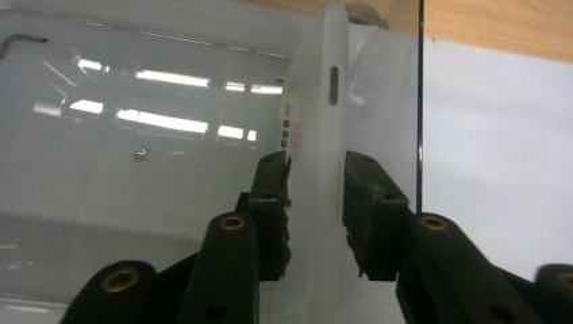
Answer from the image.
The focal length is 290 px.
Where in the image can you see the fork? I'd need a view that shows the fork, and this one doesn't.
depth from camera for the white case roughly 92mm
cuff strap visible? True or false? false
